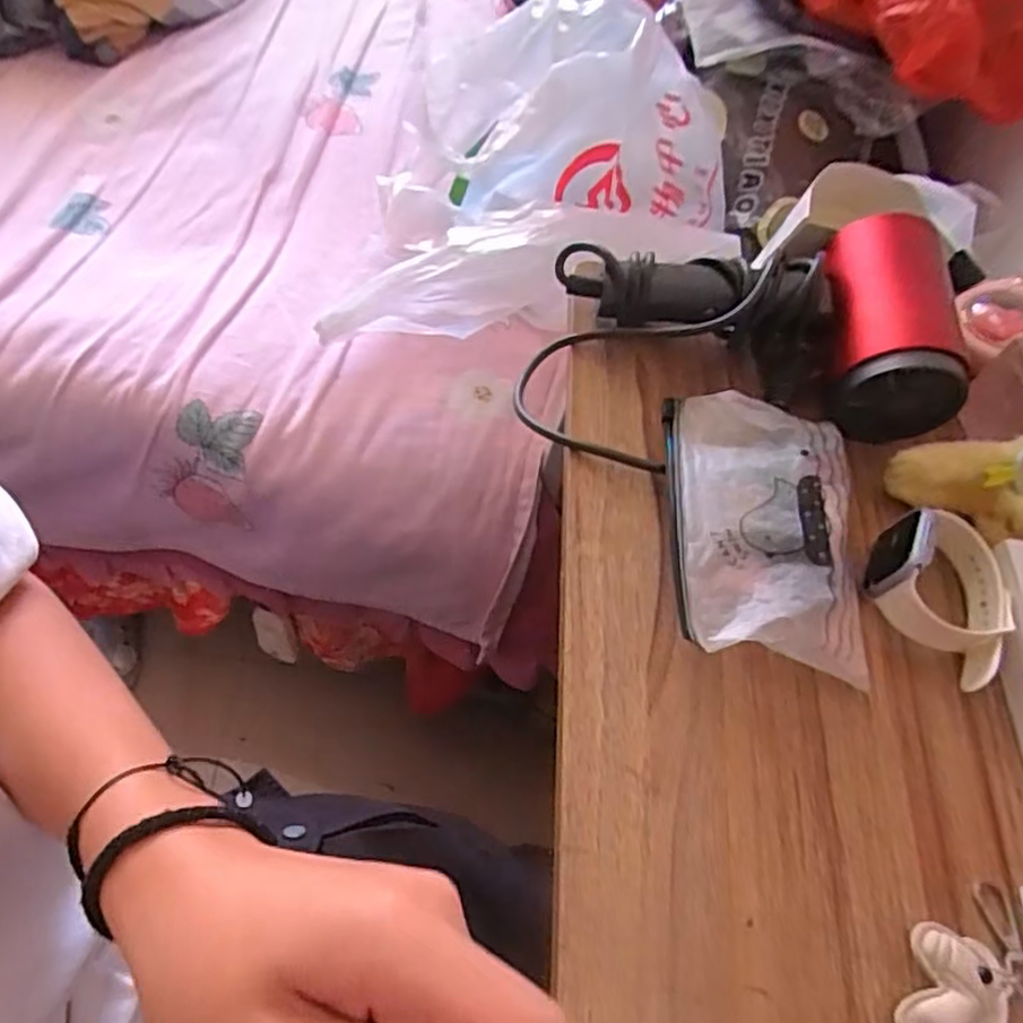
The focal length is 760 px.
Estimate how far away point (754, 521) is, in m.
0.393
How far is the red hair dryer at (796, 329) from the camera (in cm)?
46.8
